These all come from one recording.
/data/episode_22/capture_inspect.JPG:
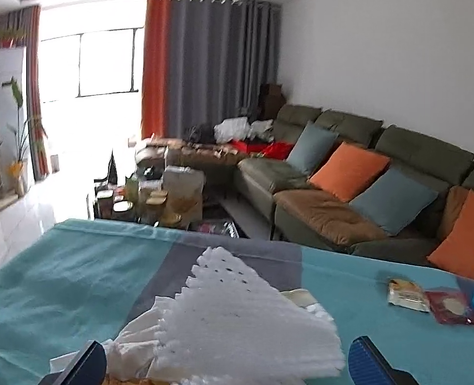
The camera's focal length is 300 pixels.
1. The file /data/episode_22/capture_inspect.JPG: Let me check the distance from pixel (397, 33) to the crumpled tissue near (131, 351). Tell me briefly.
approx 8.3 ft
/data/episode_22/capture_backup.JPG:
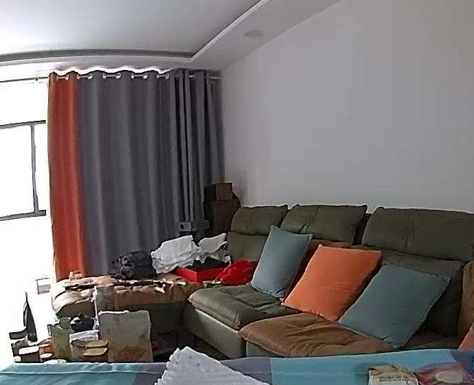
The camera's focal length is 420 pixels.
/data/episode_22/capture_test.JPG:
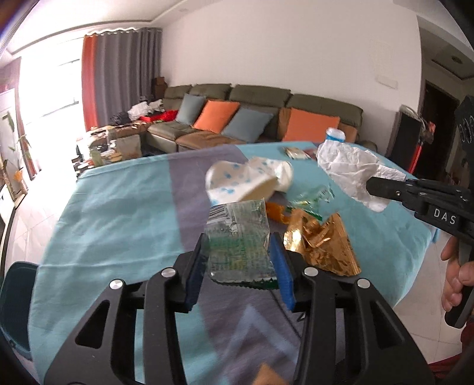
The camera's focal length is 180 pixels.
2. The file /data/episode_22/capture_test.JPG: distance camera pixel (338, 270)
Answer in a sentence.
Pixel (338, 270) sits about 0.5 ft away.
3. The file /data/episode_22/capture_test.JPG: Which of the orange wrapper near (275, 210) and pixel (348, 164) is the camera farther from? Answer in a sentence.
It would be the orange wrapper near (275, 210).
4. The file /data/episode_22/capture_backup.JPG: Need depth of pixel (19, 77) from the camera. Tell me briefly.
11.7 ft, roughly.
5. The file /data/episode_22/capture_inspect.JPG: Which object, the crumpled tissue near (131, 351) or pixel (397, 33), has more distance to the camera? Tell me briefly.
pixel (397, 33)
